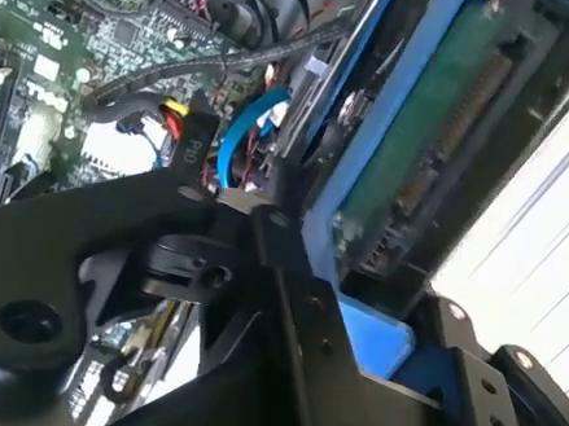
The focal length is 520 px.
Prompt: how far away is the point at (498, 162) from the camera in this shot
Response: 11.2 centimeters

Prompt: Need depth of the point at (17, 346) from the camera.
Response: 6.7 centimeters

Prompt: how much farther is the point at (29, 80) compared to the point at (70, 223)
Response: 25.1 centimeters

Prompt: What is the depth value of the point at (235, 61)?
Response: 21.0 centimeters

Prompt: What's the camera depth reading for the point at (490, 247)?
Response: 38.6 centimeters

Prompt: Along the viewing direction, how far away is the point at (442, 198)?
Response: 11.8 centimeters

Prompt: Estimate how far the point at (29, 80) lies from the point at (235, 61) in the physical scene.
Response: 19.6 centimeters

